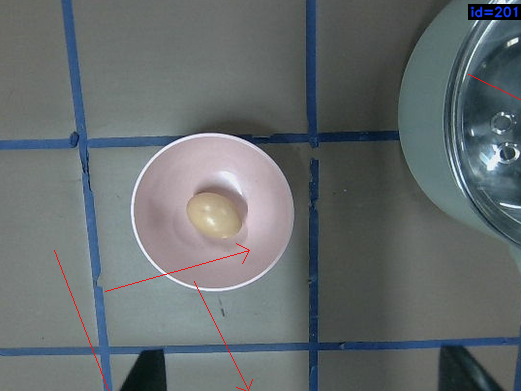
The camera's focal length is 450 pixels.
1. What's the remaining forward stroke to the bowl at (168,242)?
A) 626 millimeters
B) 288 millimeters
B
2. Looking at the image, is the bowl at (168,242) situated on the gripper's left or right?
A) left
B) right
A
